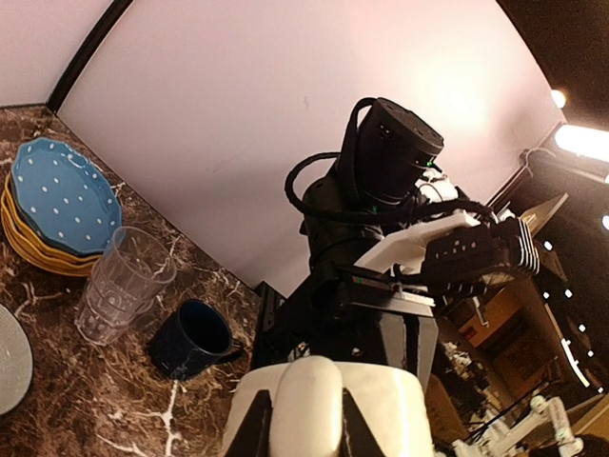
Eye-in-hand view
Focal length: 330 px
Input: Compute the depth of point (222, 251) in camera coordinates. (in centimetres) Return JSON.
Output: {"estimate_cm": 78.8}
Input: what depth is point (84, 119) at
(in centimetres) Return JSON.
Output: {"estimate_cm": 67.1}
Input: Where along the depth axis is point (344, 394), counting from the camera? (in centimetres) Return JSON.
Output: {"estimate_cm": 8.4}
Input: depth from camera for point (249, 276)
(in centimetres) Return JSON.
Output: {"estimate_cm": 81.1}
